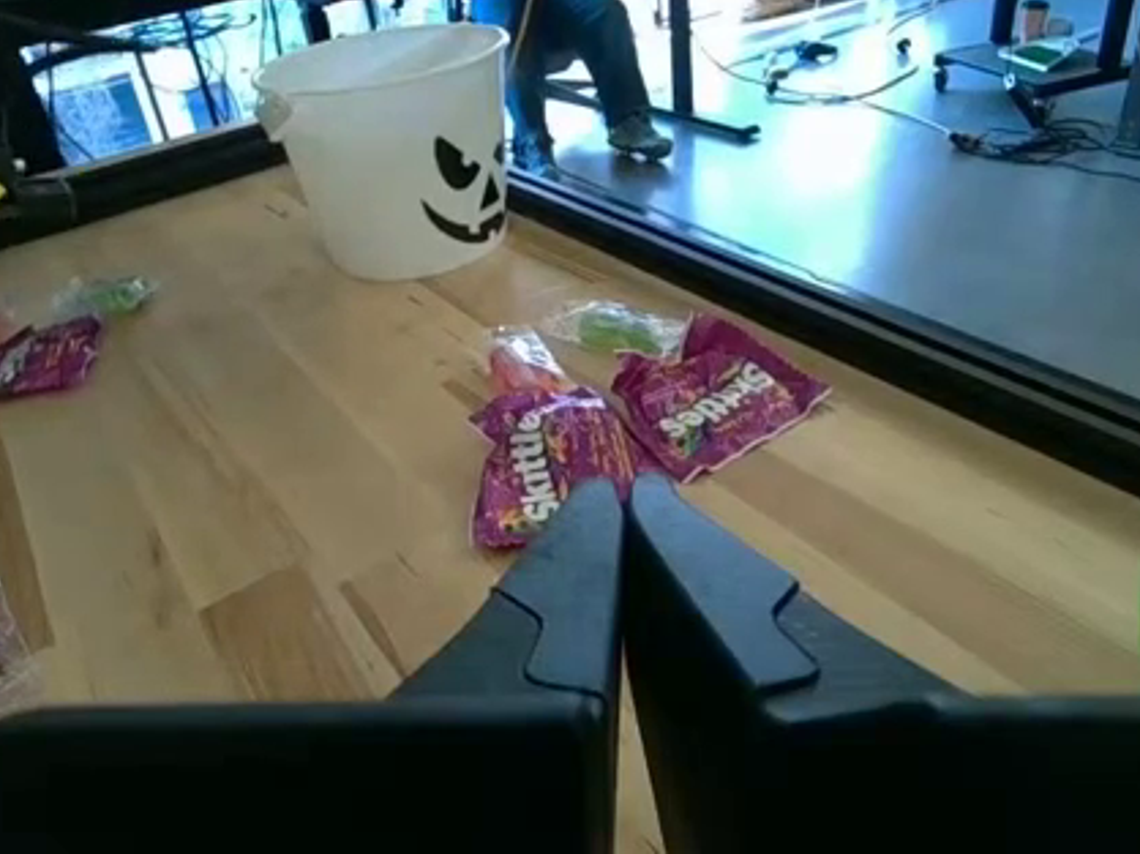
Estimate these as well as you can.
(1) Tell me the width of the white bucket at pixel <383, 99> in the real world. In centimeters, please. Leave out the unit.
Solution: 11.4
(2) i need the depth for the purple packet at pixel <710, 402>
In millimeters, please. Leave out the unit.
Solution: 363
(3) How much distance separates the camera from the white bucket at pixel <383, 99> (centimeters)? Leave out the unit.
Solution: 45.0
